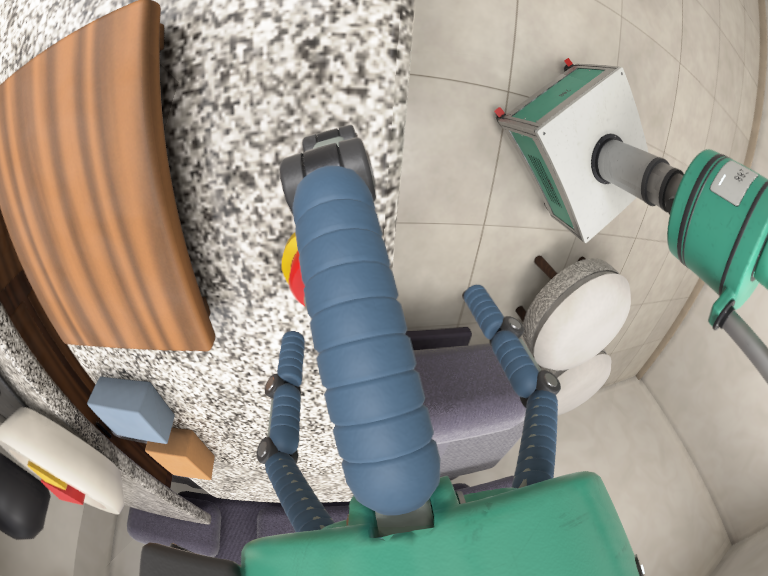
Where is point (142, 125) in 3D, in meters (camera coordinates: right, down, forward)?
(-0.135, -0.091, 0.114)

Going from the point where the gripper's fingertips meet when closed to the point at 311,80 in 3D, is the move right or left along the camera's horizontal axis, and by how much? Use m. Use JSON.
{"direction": "left", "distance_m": 0.037}

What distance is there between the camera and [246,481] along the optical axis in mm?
505

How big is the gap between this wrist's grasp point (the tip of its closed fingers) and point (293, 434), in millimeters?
100

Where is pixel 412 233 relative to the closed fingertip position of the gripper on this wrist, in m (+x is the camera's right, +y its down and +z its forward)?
(0.129, -0.222, 1.100)

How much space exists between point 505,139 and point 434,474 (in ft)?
4.274

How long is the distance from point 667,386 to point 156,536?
4.707m

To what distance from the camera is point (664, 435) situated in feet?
6.795

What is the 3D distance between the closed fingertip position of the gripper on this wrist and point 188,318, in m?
0.144

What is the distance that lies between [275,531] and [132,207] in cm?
153.3

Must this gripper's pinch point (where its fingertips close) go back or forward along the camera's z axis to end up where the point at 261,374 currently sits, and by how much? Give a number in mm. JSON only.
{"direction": "forward", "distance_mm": 127}

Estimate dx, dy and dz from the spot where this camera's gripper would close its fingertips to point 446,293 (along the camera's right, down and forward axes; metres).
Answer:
(0.321, 0.037, 1.325)

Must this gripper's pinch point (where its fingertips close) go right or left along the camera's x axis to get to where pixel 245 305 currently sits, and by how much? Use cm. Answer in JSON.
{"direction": "left", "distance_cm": 11.3}

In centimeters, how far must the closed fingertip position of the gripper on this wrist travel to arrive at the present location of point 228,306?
14.9

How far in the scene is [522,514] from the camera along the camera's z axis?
33 mm

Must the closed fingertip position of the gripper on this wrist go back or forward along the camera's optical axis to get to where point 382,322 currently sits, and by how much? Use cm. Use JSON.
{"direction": "back", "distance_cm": 13.1}

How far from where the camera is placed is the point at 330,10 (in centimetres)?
12.8

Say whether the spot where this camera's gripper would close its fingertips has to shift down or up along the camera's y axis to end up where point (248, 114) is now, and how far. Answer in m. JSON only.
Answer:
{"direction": "up", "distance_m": 0.102}

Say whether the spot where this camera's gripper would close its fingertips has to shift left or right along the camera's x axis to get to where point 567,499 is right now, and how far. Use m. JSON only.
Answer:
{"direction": "right", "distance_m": 0.038}

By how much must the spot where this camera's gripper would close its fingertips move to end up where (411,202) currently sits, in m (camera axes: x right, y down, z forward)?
(0.119, -0.335, 1.015)
